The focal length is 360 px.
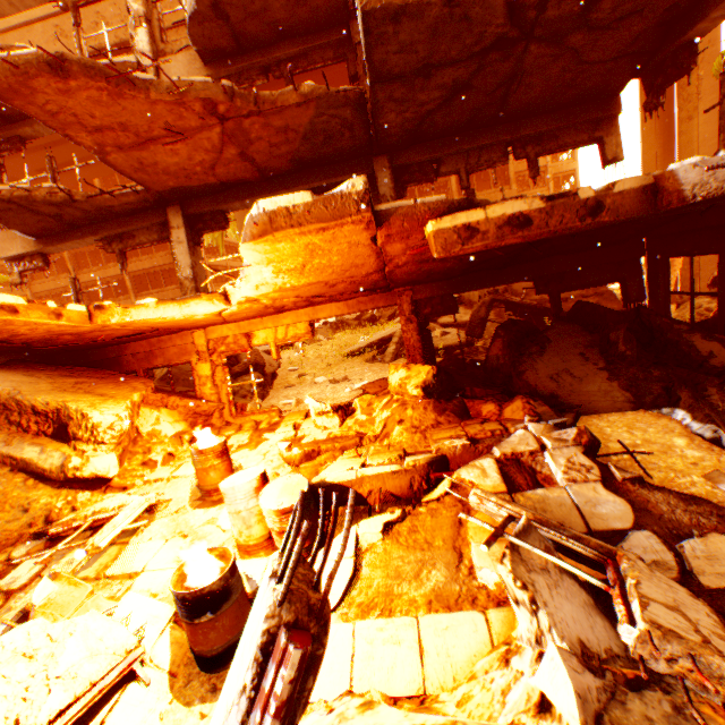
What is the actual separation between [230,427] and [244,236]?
19.2 feet

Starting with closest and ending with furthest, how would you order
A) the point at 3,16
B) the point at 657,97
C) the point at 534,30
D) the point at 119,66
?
1. the point at 534,30
2. the point at 657,97
3. the point at 119,66
4. the point at 3,16

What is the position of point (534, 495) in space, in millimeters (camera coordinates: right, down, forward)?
(1811, 1405, 3826)

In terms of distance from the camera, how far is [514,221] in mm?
3504

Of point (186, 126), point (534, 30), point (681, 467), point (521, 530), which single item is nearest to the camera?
point (521, 530)

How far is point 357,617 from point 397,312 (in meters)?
17.8

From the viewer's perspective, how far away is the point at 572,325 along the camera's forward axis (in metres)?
6.70

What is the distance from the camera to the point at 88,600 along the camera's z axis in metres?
3.52

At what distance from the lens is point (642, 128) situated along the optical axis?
21172 mm

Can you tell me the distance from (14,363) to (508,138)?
11469 millimetres

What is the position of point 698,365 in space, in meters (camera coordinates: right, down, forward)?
(5.03, 0.04, 5.43)

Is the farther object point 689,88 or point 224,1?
point 689,88

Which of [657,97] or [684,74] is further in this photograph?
[657,97]

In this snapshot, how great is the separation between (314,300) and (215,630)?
5.80m

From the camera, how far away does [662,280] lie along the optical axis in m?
7.43

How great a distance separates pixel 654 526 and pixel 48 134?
14.5 metres

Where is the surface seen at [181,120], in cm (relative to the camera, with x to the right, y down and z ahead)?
(-298, -399, 598)

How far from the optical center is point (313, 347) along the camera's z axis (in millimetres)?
18016

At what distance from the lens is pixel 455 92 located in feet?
21.0

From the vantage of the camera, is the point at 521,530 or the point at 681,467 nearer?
the point at 521,530

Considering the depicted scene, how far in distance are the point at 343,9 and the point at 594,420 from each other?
372 inches

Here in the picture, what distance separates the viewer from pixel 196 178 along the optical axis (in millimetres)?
7734

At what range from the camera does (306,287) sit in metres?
6.25
